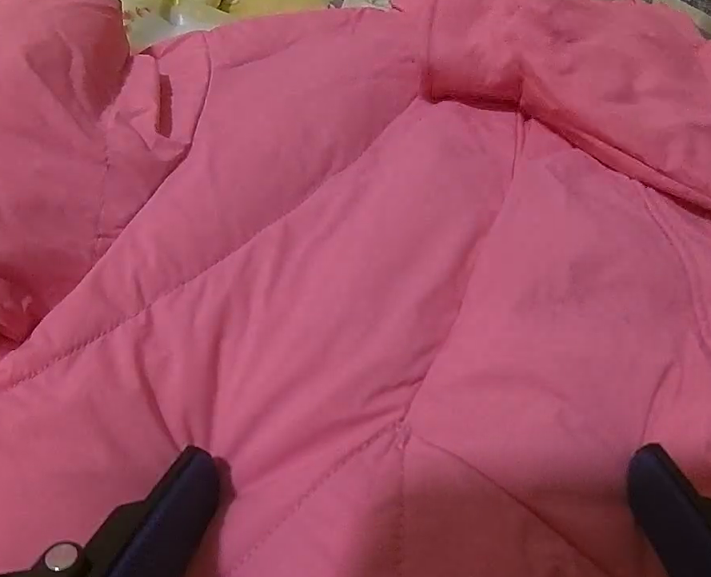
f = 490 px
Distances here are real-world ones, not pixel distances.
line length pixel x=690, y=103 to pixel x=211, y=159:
225 millimeters.
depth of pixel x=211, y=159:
178 millimeters.
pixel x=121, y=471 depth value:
101 millimeters.
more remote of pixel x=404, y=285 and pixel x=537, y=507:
Pixel x=404, y=285.
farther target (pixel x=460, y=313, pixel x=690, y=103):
Pixel x=690, y=103.
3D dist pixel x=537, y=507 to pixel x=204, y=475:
73 millimeters.
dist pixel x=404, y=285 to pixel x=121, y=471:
91 millimeters.
